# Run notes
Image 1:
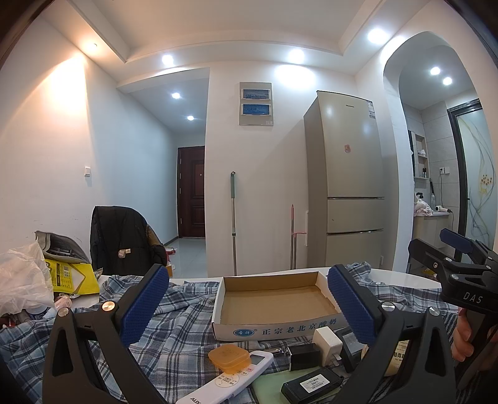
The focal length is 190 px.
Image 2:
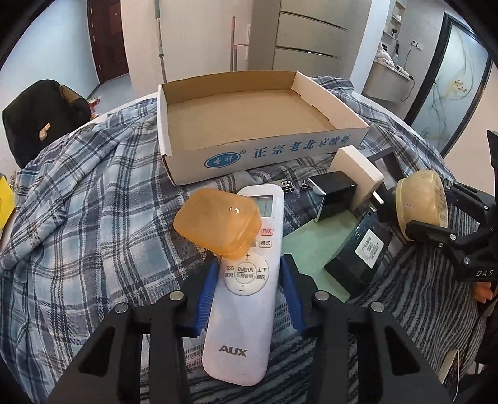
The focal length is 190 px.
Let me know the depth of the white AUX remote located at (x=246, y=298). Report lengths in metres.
0.10 metres
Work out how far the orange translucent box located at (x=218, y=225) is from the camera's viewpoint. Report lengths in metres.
0.12 metres
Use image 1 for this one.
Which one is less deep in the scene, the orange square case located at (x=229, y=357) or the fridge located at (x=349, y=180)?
the orange square case
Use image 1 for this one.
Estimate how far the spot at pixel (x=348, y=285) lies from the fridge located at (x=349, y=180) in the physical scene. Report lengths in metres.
1.34 metres
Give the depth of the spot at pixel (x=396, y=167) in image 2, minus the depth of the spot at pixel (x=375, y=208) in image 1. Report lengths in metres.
-1.05 metres
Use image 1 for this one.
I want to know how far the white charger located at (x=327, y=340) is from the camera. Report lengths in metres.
0.19 metres
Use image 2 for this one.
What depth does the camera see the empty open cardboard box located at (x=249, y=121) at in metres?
0.23 metres
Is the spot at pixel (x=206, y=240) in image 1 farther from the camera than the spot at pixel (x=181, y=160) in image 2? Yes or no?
yes
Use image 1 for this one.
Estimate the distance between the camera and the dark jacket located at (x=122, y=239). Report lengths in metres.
1.20 metres
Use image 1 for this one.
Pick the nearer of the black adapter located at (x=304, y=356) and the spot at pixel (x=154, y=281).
the spot at pixel (x=154, y=281)
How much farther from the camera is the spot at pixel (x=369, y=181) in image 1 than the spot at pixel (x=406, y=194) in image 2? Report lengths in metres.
1.08 metres
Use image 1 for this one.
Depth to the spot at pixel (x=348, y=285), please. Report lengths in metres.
0.08 metres
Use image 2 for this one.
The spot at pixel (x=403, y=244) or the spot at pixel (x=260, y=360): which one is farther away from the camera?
the spot at pixel (x=403, y=244)
